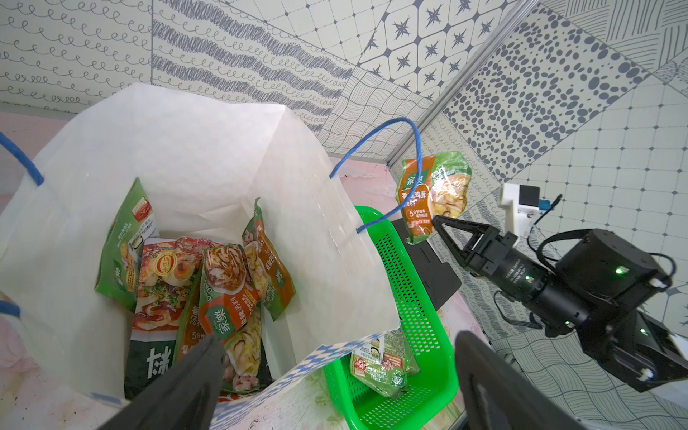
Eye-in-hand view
Measured along the approach axis, the fingertips are short of the basket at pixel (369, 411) by 15 cm.
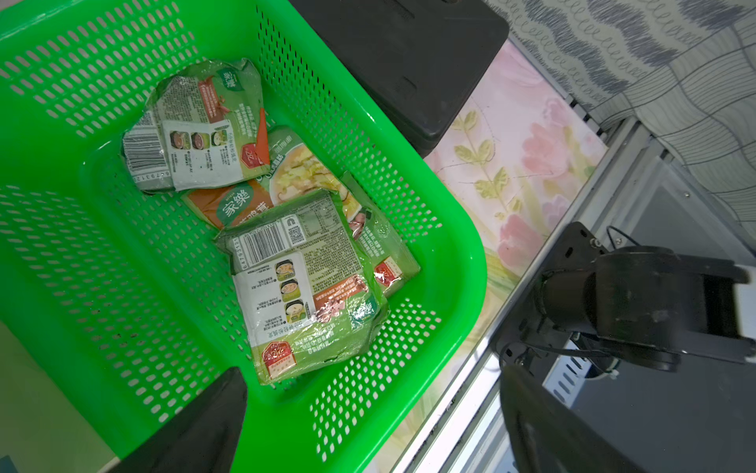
Measured along the approach axis, the fingertips are short of the basket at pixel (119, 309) by 9 cm.
